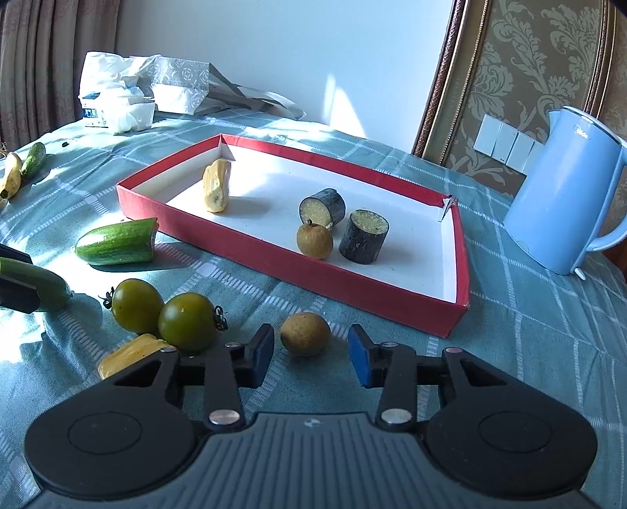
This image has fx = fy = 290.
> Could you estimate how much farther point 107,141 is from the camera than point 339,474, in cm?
About 35.2 centimetres
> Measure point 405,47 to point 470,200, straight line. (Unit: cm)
About 42.0 centimetres
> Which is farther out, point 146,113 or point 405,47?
Point 405,47
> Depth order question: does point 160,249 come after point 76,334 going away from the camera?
Yes
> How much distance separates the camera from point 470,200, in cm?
About 42.5 centimetres
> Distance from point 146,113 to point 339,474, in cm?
About 57.7 centimetres
